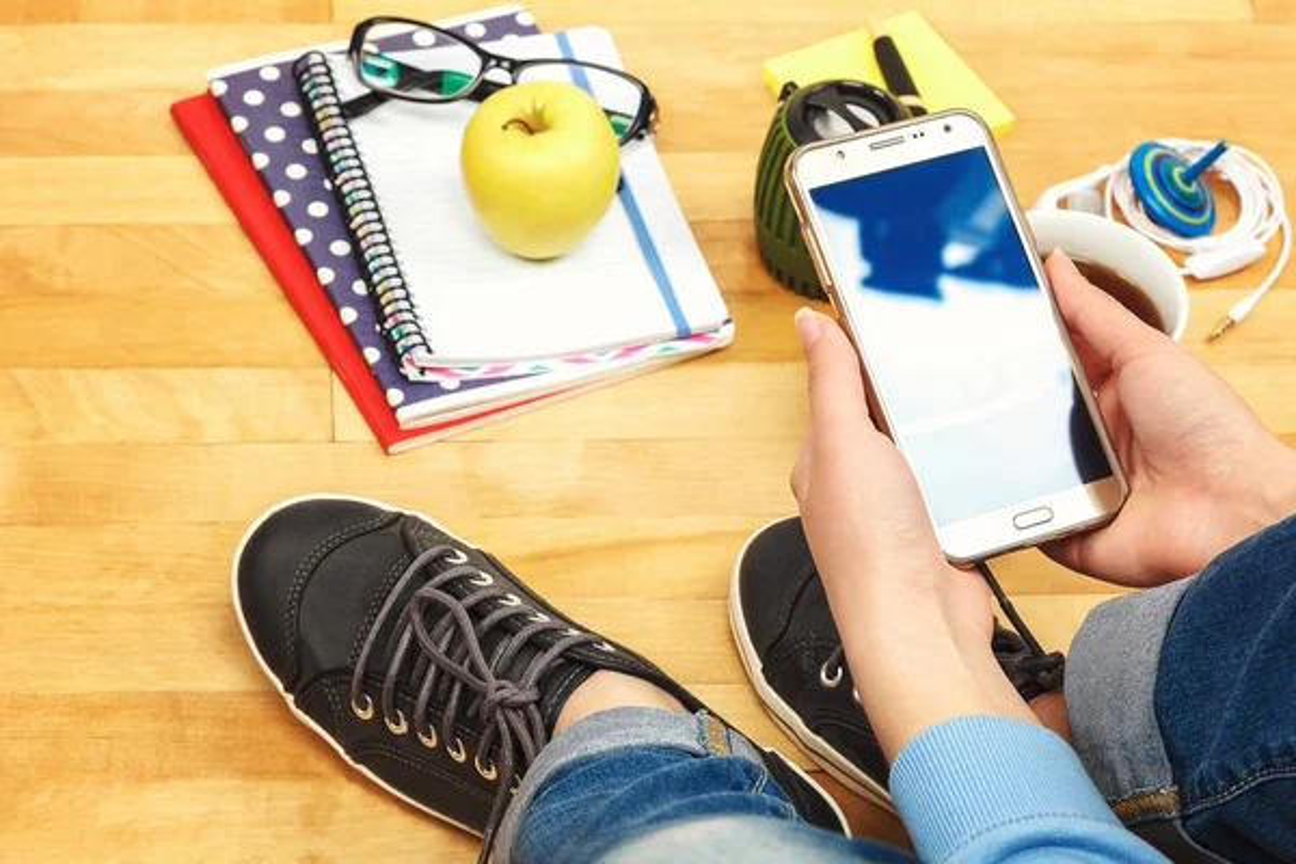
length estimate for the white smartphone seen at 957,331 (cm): 16
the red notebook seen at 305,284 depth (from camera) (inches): 34
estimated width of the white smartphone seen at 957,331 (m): 0.07
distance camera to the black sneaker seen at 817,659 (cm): 80
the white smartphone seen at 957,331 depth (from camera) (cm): 75
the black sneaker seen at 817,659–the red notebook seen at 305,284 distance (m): 0.26
